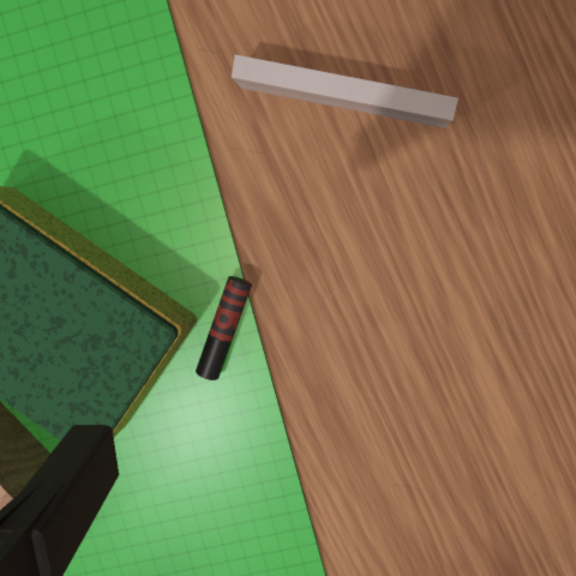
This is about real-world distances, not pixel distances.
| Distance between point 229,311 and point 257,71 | 94 mm |
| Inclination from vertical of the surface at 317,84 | 90 degrees |
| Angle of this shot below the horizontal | 79 degrees |
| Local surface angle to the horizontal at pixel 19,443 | 90 degrees |
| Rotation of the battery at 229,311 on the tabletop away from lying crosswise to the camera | 70 degrees |
